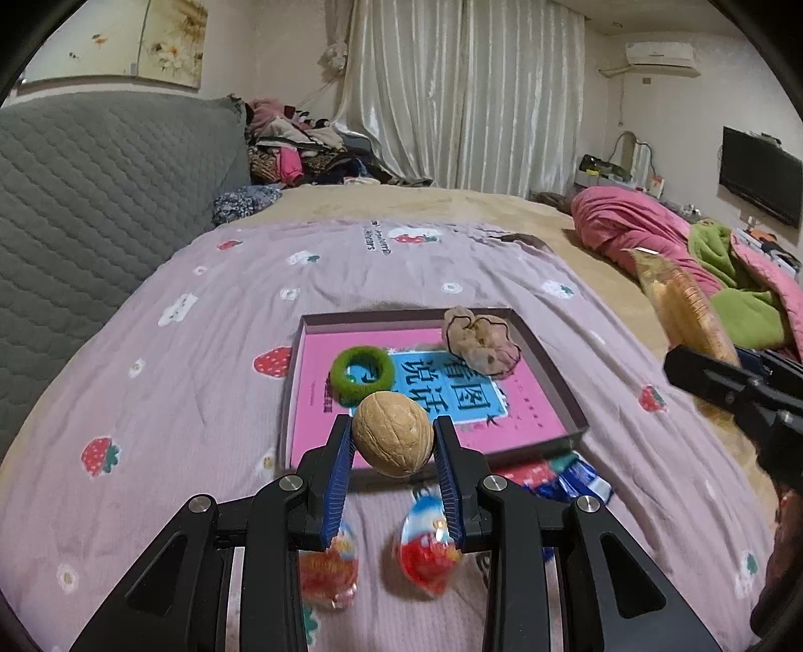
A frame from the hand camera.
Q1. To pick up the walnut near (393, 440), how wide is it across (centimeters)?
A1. It measures about 3.2 cm.

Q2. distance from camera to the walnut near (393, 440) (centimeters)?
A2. About 10.1 cm from the camera.

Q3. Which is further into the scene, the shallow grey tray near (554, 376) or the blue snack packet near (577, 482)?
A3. The shallow grey tray, I'd say.

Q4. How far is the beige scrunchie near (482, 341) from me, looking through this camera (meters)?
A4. Roughly 0.375 m.

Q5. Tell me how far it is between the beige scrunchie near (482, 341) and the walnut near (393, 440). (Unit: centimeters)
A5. Roughly 29.6 cm.

